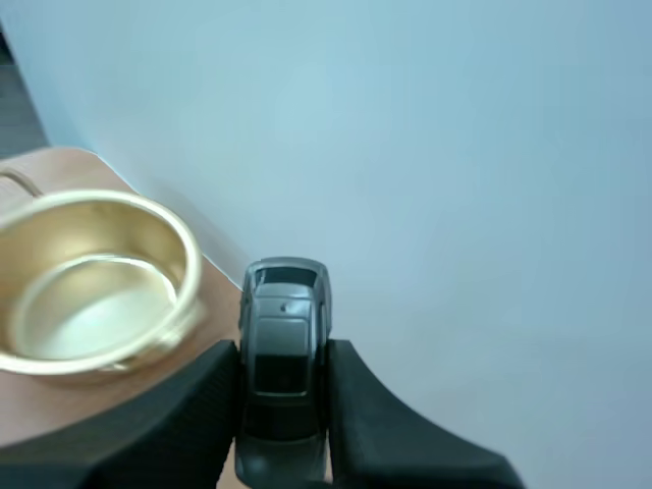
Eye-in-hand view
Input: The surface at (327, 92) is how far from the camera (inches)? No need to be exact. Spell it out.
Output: eight inches
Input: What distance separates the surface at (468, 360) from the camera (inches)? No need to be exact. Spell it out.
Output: nine inches
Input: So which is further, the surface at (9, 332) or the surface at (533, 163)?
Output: the surface at (9, 332)
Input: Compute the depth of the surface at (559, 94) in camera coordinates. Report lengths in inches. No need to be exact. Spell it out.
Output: five inches
